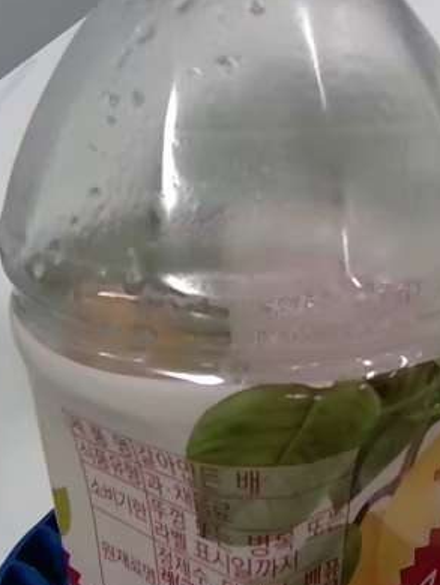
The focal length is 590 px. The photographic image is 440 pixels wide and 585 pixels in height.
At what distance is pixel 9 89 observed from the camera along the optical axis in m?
0.832

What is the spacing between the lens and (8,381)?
0.596m

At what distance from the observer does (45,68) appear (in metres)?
0.837

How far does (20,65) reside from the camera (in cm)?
92.0
